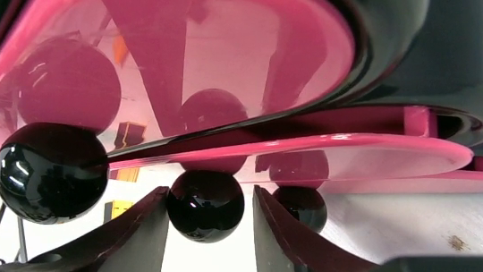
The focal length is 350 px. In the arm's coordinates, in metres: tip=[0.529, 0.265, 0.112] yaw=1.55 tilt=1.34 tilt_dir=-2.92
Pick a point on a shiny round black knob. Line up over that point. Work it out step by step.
Shiny round black knob: pixel (52, 167)
Where the gripper would land: (211, 194)
Offset right in the image ≈ 0.014 m (measured parallel to the ground, though from here the point appears left of the landing spot)
Offset up in the image ≈ -0.007 m (measured parallel to the ground, though from here the point appears above the landing spot)
Image right, in the arm's axes = (cos(yaw), sin(yaw)) = (cos(1.55), sin(1.55)) = (0.021, 1.000)
Image up, in the arm's axes = (-sin(yaw), cos(yaw)) = (-1.000, 0.021)
Move = offset right · image right + offset up · image up = 0.014 · (0.021, 1.000) + (-0.007) · (-1.000, 0.021) = (0.007, 0.014) m
New position = tip + move = (0.529, 0.265) + (0.007, 0.014) = (0.536, 0.279) m
Distance to move = √(0.007² + 0.014²) = 0.016 m
Lined up already (within 0.02 m)? 0.016 < 0.02, so yes
